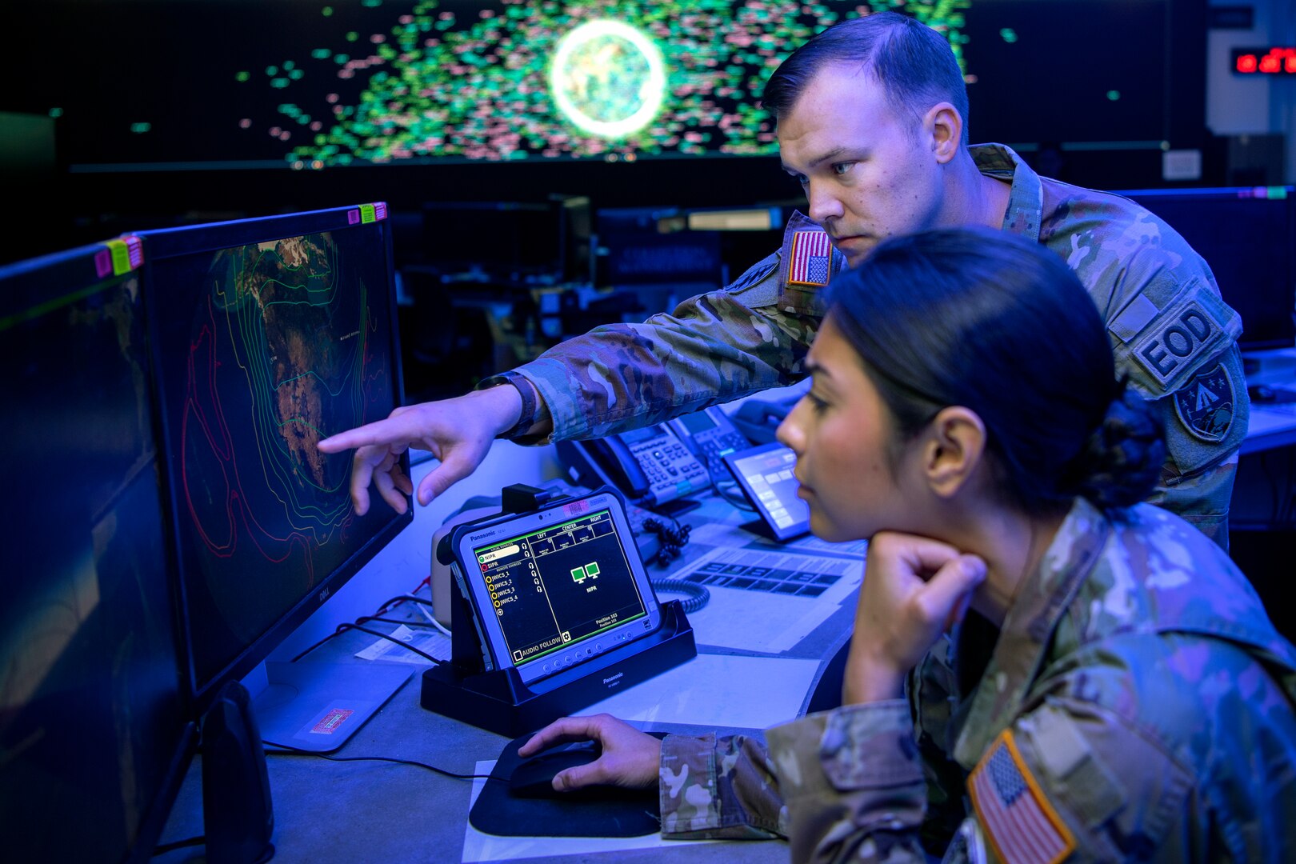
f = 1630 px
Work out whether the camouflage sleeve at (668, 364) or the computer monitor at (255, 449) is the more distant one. The camouflage sleeve.
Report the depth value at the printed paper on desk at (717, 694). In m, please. 1.28 m.
